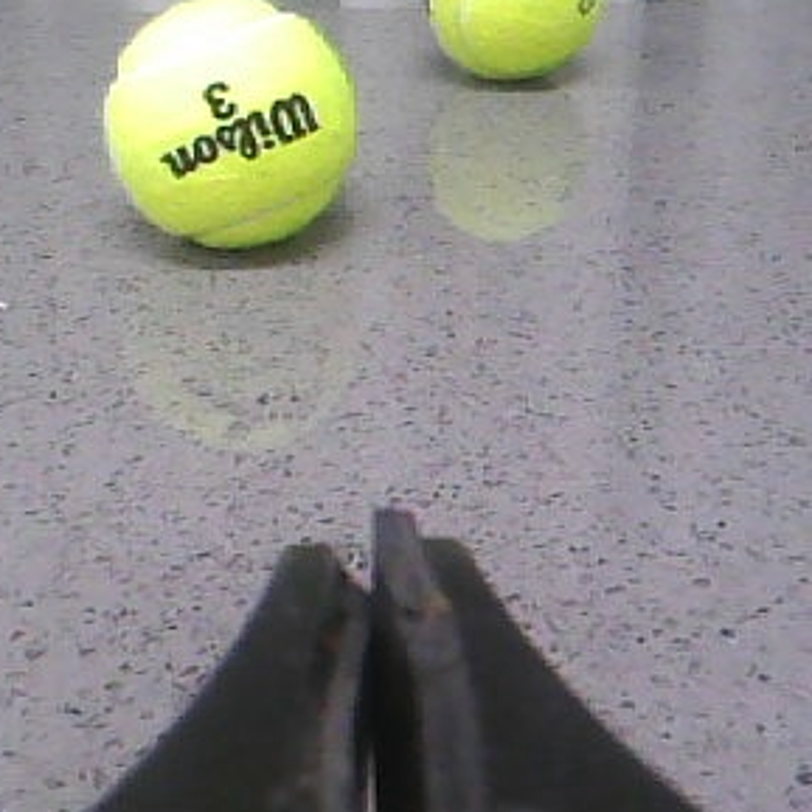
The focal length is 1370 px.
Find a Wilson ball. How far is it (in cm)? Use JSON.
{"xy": [226, 119], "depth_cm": 35.7}
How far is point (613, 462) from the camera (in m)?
0.287
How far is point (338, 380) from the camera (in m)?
0.321
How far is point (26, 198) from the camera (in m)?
0.436
